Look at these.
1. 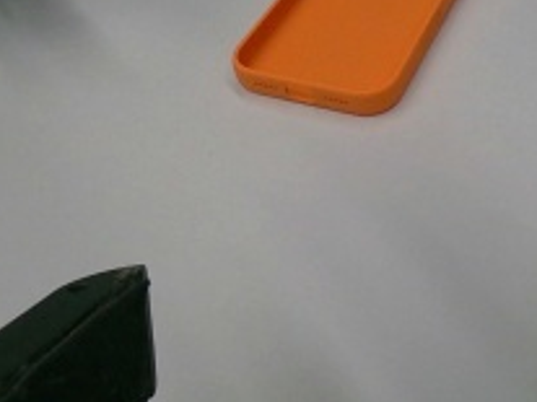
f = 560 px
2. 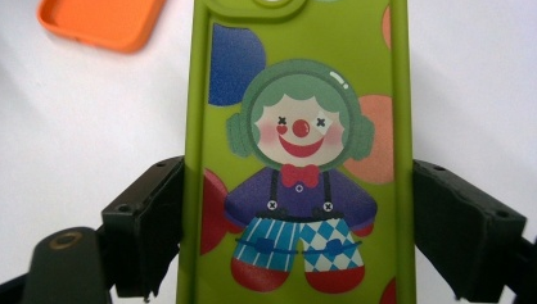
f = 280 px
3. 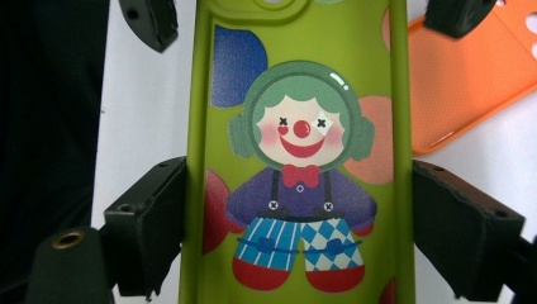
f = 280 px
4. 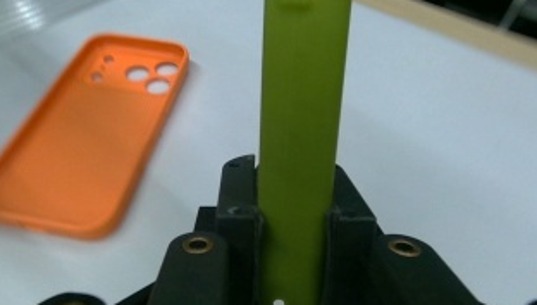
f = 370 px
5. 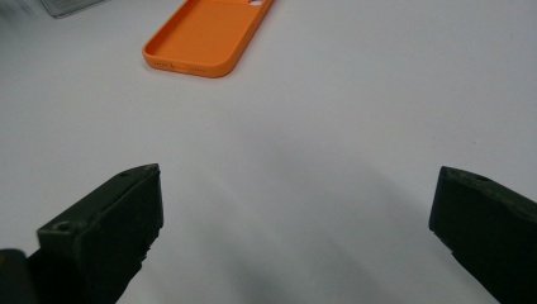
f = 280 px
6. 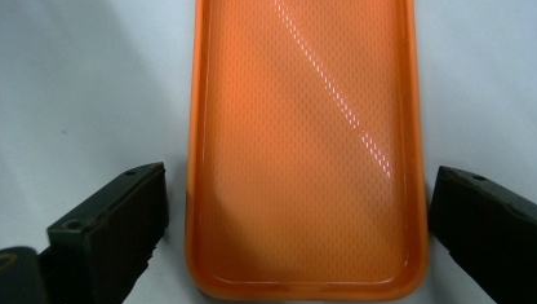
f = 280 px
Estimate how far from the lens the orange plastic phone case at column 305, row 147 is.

9.5 centimeters

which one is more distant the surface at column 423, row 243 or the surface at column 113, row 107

the surface at column 113, row 107

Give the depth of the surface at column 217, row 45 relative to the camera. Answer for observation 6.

10.2 centimeters

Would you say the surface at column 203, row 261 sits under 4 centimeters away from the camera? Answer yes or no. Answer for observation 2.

no

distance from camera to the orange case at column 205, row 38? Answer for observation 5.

22.8 centimeters

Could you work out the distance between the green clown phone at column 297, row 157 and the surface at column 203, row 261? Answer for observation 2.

3.9 centimeters

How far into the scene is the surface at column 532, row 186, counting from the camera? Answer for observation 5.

13.6 centimeters

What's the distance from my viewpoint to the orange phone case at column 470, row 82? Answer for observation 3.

17.5 centimeters

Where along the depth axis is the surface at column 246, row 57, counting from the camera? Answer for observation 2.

8.2 centimeters

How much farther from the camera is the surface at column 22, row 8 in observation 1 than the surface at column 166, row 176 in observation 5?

17.5 centimeters

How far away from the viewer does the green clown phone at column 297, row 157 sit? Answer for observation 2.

7.8 centimeters

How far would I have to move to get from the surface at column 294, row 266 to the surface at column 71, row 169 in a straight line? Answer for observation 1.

10.5 centimeters

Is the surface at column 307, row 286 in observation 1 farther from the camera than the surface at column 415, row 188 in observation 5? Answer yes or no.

yes

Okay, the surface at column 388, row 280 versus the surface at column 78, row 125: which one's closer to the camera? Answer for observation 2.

the surface at column 388, row 280

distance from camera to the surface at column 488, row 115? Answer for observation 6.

9.6 centimeters

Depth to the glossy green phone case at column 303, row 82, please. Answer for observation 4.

7.0 centimeters

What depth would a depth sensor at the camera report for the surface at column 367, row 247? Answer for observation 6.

9.0 centimeters

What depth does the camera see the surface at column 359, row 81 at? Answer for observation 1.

23.0 centimeters

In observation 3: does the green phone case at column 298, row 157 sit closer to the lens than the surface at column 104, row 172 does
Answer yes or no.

yes

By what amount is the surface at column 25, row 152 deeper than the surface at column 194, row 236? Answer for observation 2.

9.4 centimeters

